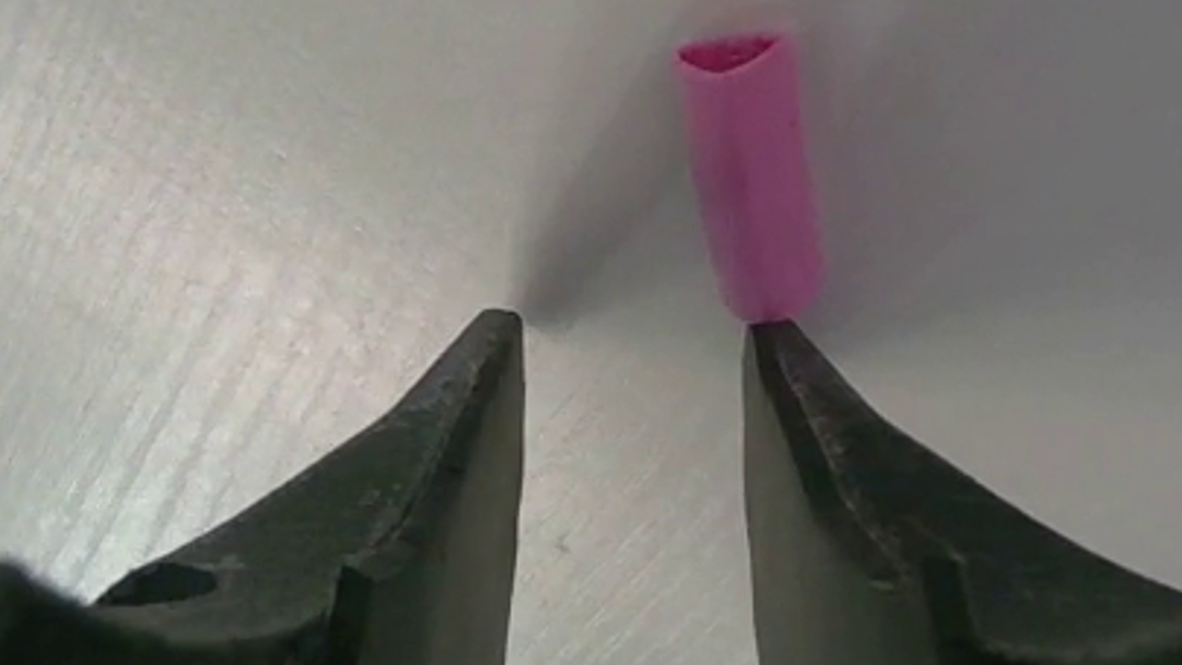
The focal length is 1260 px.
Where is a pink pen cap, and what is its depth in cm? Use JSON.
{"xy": [734, 65], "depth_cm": 13.8}
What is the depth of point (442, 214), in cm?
15.2
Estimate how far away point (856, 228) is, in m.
0.145
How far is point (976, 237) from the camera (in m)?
0.144
